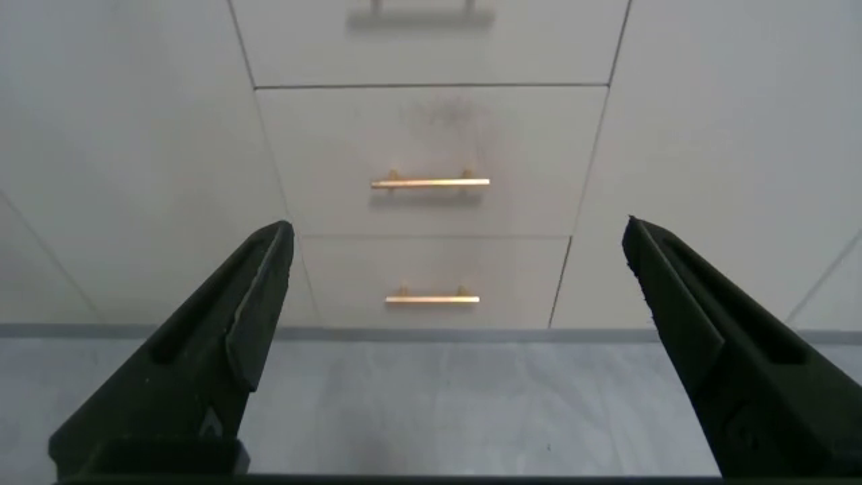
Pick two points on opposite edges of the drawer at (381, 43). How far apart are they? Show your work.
Real size ≈ 39.3 cm
Endpoints: (244, 43), (616, 43)
Apparent size = 616 - 244 = 372 px
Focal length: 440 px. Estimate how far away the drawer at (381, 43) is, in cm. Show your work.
Distance from the camera = focal length · real size / apparent size = 440 · 39.3 / 372 = 46.5 cm
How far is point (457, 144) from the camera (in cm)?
55.0
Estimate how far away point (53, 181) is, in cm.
59.8
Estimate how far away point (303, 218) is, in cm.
63.9
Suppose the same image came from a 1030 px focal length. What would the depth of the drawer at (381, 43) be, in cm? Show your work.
Distance from the camera = focal length · real size / apparent size = 1030 · 39.3 / 372 = 108.8 cm
